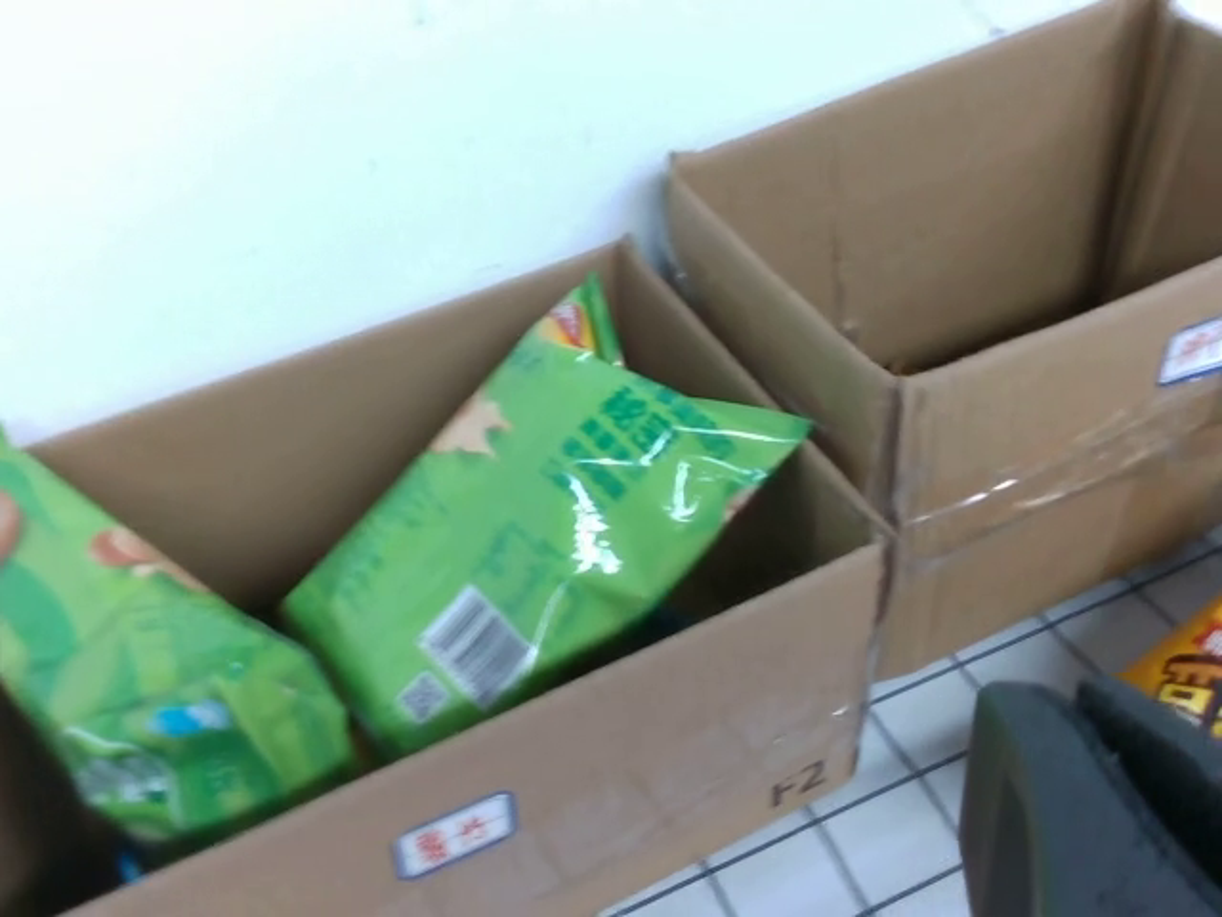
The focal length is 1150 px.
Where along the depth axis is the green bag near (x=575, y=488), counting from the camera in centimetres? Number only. 41.3
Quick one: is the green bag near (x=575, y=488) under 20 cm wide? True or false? true
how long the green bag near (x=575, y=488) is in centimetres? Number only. 16.3
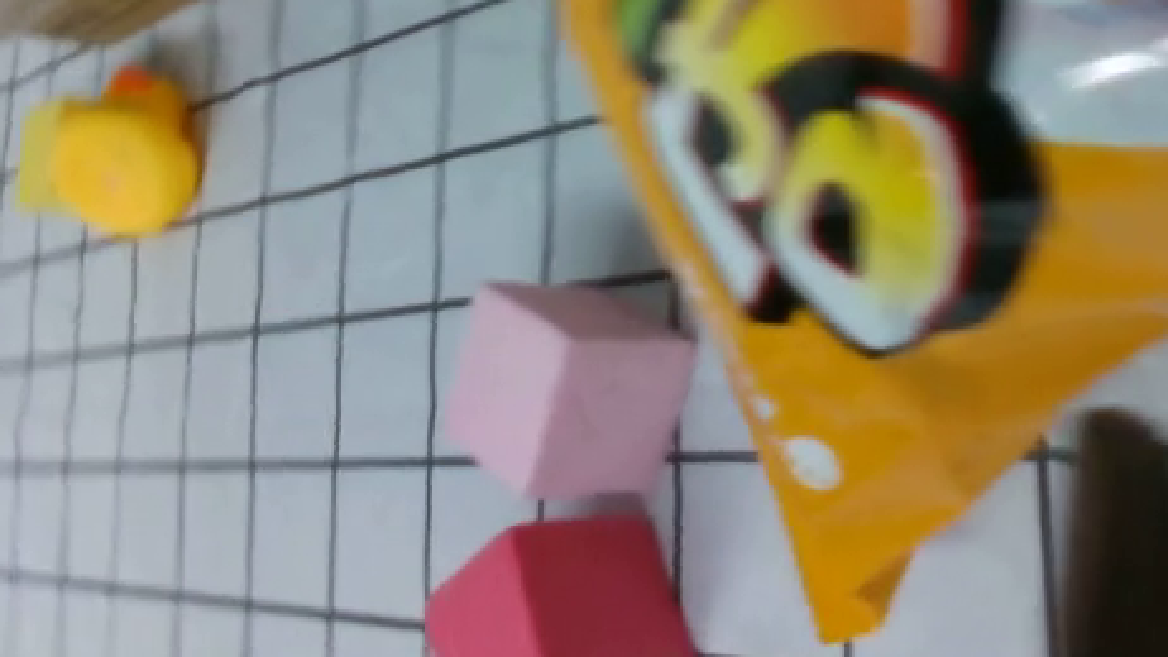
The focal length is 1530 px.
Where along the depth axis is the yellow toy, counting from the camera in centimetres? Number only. 49.4
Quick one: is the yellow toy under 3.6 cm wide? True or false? false
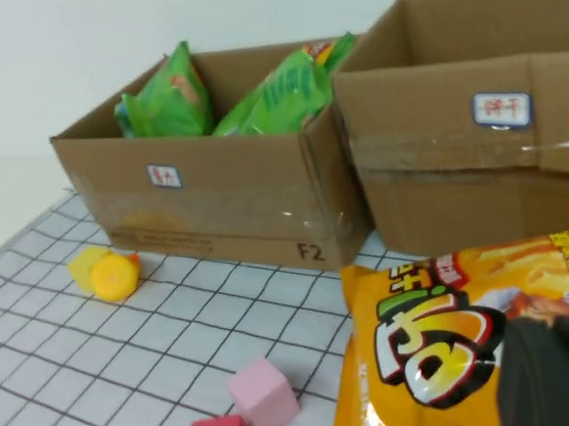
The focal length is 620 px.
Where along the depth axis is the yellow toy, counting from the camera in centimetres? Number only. 61.0
